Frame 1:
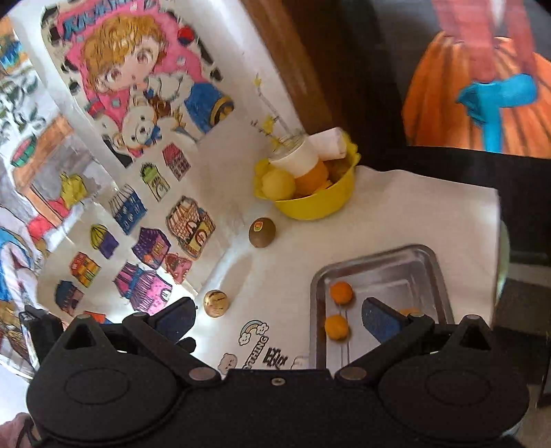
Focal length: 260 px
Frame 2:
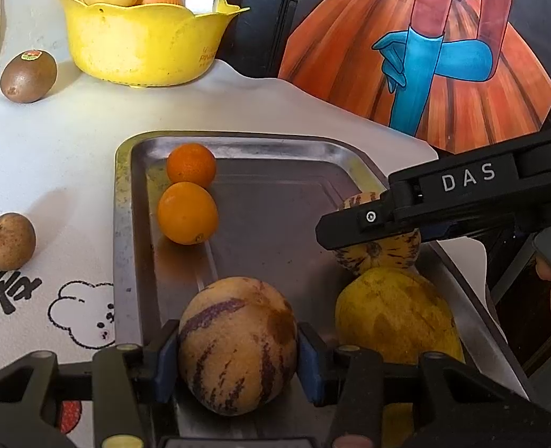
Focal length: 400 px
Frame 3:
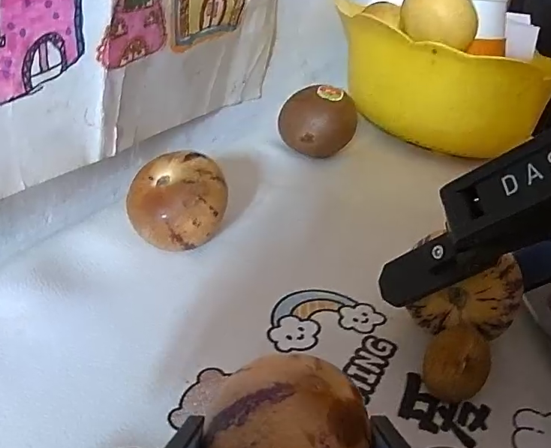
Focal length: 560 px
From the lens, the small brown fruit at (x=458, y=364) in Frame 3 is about 20.0cm away.
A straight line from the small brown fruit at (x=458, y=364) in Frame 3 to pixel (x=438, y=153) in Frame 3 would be 28.1cm long.
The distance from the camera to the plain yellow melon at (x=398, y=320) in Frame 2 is 14.7cm.
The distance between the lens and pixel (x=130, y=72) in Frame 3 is 26.4cm.
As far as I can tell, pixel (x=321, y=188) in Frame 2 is 30.0cm from the camera.
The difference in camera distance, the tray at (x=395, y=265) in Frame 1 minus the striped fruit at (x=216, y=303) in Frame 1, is -6.0cm.
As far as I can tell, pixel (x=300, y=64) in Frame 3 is 46.1cm from the camera.
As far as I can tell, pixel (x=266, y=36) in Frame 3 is 39.0cm from the camera.
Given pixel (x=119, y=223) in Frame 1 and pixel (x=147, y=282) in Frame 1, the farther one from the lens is pixel (x=147, y=282) in Frame 1.
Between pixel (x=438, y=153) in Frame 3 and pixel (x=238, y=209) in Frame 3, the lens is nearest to pixel (x=238, y=209) in Frame 3.
